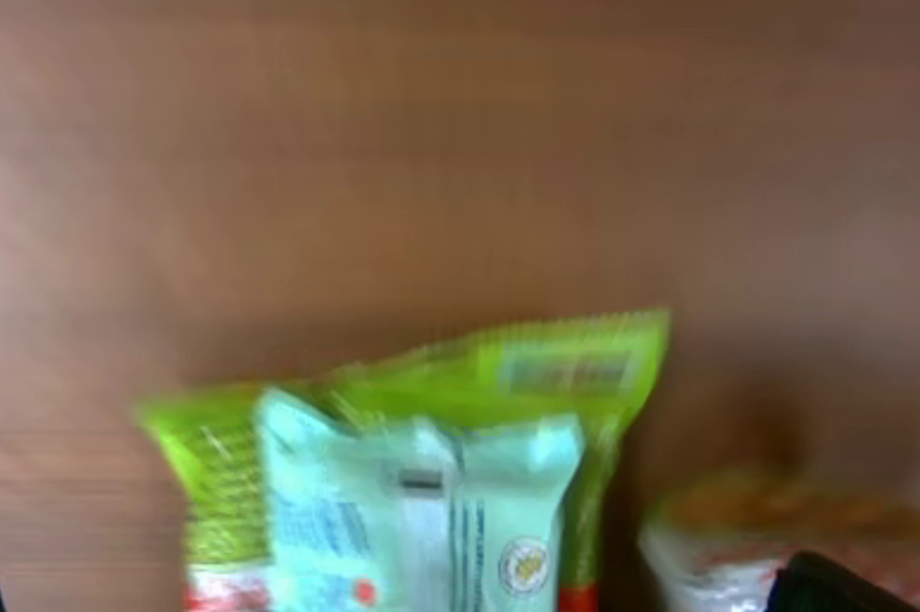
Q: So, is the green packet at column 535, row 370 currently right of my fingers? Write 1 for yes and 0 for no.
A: 1
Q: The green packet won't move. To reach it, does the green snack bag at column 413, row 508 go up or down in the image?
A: Up
